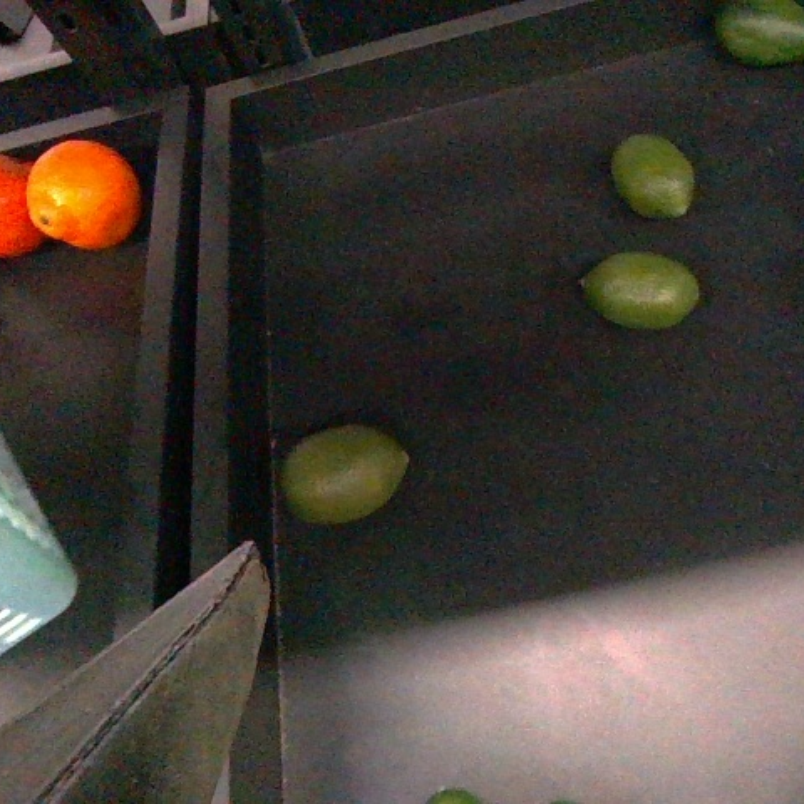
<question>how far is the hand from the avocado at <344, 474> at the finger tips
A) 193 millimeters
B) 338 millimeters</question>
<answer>B)</answer>
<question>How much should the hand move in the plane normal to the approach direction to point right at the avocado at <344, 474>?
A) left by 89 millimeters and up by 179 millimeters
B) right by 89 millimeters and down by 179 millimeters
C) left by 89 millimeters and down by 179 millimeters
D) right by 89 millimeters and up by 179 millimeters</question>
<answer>C)</answer>
